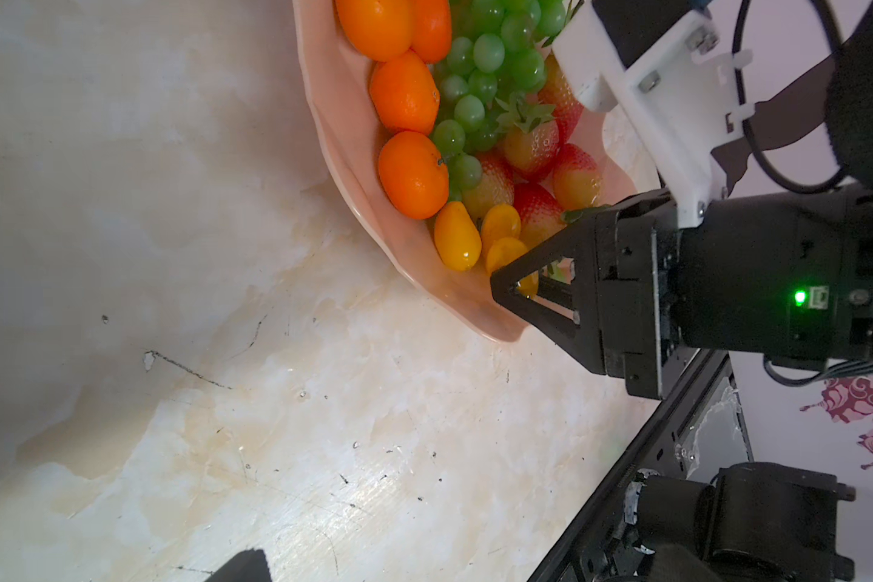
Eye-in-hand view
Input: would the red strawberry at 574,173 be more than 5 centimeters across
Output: no
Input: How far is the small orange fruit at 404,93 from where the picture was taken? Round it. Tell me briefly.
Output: Looks like 22 centimeters.
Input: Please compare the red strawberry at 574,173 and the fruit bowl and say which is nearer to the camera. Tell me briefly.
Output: The fruit bowl, it seems.
